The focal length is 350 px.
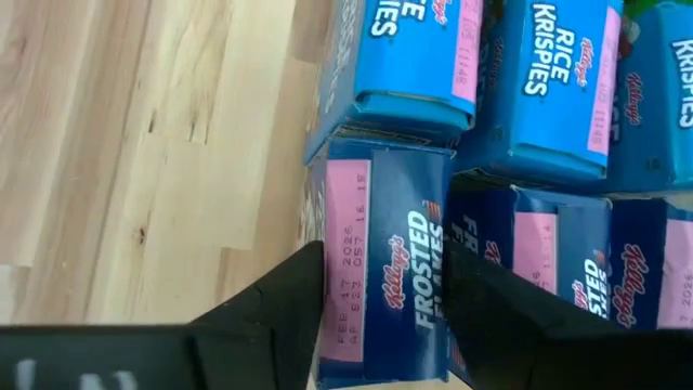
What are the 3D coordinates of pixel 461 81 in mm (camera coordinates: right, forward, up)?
(35, 108, 36)

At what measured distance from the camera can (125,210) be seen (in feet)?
0.77

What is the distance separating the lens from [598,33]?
12.3 centimetres

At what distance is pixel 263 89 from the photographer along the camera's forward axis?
0.858 ft

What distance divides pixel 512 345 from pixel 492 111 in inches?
3.35

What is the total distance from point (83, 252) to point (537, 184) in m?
0.27

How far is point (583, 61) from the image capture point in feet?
0.40

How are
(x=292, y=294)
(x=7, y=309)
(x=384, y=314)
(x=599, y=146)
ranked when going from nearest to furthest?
(x=292, y=294) < (x=384, y=314) < (x=599, y=146) < (x=7, y=309)

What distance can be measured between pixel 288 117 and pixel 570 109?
0.19 metres

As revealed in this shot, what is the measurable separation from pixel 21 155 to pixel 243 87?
14.7cm

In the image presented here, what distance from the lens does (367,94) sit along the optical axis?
10.5cm

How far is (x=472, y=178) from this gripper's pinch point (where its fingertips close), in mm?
59

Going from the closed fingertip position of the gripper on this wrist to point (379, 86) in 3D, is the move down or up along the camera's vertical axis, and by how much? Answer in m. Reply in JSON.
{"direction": "up", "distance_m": 0.051}

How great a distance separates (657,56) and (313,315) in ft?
0.55

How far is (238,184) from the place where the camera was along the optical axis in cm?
25.4

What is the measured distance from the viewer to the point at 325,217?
3.95 inches

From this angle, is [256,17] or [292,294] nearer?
[292,294]

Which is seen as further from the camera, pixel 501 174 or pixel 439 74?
pixel 501 174

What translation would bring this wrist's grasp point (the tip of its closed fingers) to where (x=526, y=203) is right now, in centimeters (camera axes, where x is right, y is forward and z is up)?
(4.7, 0.5, 1.6)

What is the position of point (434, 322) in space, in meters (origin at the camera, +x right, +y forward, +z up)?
(0.023, 0.096, -0.035)

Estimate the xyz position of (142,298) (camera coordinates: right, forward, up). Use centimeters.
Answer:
(-14.2, 23.5, -7.0)

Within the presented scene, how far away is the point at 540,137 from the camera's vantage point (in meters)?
0.12

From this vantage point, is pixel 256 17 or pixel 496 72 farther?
pixel 256 17

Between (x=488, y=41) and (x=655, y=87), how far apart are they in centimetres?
7.3

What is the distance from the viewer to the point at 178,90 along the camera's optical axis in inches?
9.73

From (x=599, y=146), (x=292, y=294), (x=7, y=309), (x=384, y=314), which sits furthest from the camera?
(x=7, y=309)

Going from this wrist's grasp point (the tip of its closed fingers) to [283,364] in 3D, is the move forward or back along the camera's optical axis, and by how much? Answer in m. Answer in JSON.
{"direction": "back", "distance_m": 0.046}
